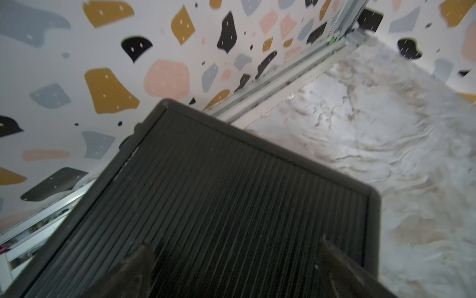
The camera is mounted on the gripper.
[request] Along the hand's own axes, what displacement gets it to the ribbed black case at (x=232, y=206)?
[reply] Left by 0 in, up by 0 in and forward by 1 in
